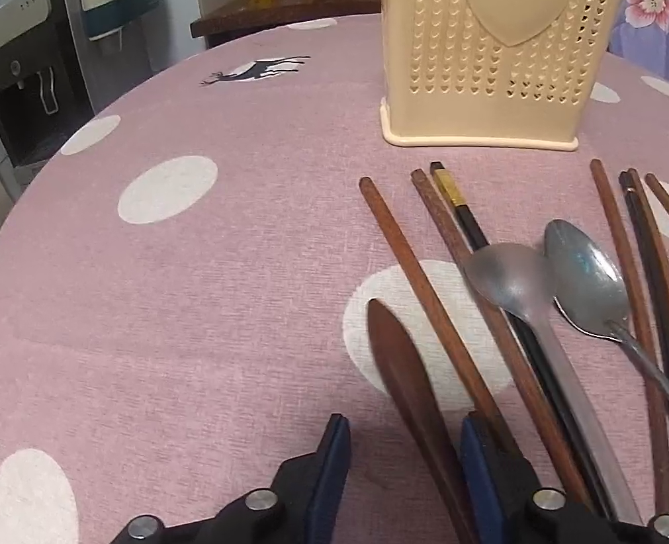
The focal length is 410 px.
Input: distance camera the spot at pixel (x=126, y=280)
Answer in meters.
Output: About 0.19 meters
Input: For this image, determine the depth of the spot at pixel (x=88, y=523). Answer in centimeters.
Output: About 11 centimeters
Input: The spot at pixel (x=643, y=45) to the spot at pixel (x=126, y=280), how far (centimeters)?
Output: About 88 centimeters
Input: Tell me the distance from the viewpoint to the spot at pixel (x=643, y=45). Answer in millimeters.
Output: About 521 millimeters
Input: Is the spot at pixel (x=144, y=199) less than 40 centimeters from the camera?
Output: Yes
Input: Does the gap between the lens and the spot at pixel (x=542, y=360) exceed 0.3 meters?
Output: No
